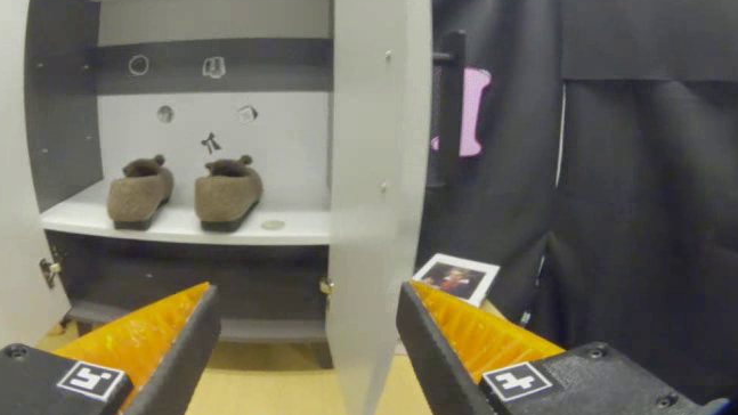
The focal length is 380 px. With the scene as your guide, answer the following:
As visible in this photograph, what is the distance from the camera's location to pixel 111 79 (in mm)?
566

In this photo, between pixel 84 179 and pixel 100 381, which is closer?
pixel 100 381

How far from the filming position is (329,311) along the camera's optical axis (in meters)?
0.546

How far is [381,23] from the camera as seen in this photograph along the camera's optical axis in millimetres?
232

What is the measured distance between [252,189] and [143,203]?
17.1 centimetres

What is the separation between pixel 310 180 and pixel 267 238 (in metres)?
0.291

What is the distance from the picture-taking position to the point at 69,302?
45.6 centimetres

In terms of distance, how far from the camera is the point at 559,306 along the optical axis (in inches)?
44.86

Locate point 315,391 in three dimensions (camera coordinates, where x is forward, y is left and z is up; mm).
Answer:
(546, 73, -363)

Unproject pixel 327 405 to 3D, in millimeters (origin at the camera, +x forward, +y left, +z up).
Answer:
(516, 48, -376)

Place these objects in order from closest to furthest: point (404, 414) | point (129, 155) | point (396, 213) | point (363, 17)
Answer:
point (396, 213)
point (363, 17)
point (404, 414)
point (129, 155)

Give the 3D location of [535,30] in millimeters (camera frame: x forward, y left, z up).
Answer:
(960, -574, 607)

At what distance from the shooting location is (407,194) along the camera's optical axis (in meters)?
0.227

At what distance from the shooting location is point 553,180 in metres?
1.132

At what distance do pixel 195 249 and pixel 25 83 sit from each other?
53.4 centimetres

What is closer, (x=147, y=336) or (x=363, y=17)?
(x=147, y=336)

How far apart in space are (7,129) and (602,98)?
1360mm

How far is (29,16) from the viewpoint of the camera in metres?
0.284

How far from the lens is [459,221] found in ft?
3.767

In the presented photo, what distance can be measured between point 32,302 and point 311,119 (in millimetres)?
655

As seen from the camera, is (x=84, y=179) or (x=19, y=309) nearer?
(x=19, y=309)

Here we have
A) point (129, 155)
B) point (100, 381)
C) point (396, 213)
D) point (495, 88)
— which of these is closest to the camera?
point (100, 381)

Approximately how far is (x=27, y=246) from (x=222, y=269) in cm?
40.1
